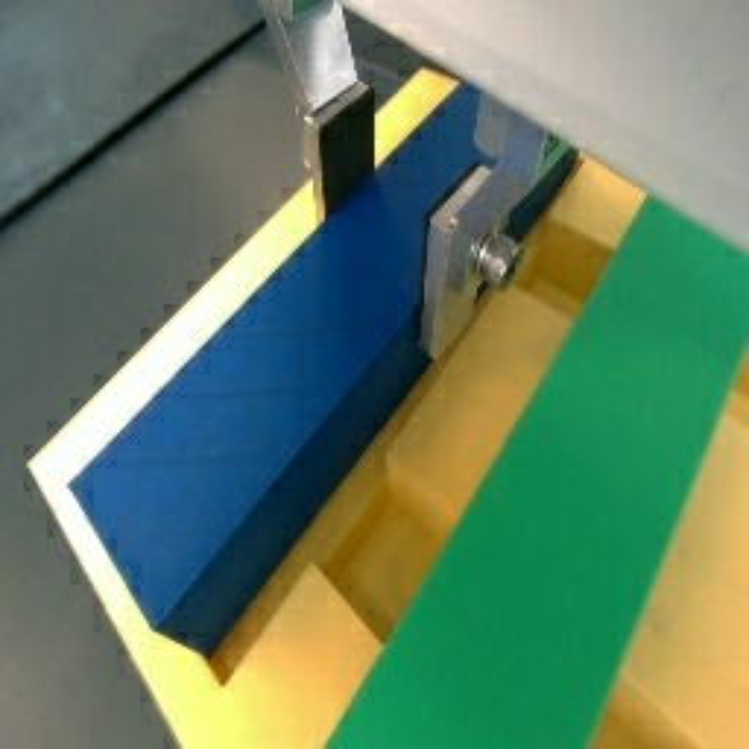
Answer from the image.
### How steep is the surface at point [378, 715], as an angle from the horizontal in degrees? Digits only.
3

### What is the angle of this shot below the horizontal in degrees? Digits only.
53

